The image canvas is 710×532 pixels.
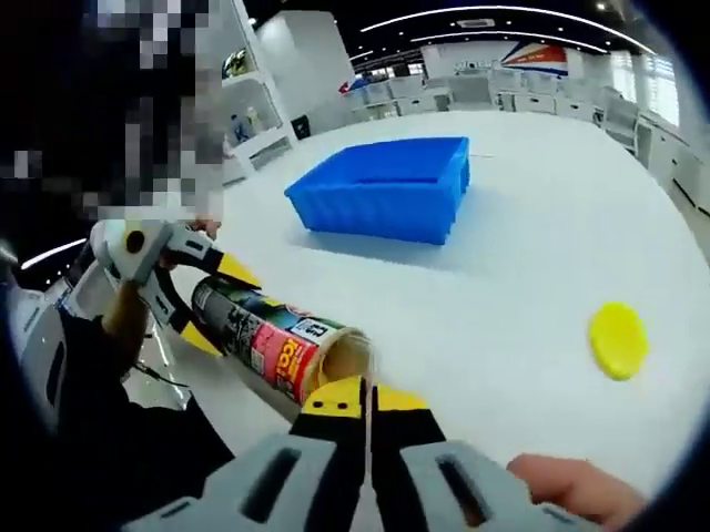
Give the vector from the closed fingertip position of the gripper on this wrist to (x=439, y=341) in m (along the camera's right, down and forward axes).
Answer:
(0.046, 0.003, 0.043)

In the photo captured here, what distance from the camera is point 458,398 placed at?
13.4 centimetres

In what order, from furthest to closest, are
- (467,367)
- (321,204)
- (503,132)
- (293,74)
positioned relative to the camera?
(293,74) > (503,132) > (321,204) > (467,367)

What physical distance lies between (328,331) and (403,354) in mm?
74

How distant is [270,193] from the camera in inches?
23.64

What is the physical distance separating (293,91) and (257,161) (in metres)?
1.642

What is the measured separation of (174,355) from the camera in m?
0.255

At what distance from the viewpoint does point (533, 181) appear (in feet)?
0.918

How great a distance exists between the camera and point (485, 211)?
0.867 feet

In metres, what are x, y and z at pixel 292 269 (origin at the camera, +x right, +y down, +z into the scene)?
(-0.098, 0.004, 0.300)

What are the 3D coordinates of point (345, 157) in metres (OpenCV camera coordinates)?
(-0.038, -0.197, 0.390)

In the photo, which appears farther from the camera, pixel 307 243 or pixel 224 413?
pixel 307 243

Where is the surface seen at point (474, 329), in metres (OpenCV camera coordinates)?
(0.085, 0.050, 0.167)

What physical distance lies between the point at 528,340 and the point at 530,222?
0.154 meters

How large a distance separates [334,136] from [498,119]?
2.281ft

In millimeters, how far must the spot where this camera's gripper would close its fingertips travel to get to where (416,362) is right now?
49

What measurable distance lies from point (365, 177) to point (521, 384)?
0.394 m

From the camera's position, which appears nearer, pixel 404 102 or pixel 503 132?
pixel 503 132

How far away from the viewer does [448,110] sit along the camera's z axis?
6.023ft

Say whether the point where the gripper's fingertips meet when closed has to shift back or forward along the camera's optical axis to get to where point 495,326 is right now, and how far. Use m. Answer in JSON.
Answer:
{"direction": "forward", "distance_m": 0.034}

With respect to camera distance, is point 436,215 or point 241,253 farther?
point 241,253

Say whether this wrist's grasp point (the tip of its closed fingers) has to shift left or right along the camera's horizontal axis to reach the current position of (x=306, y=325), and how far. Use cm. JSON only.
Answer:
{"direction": "left", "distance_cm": 4.8}

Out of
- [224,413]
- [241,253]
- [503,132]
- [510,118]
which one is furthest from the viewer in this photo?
[510,118]

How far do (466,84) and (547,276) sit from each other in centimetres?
230.1

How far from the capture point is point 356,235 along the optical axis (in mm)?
306

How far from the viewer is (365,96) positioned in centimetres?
217.0

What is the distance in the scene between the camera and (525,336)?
14.6cm
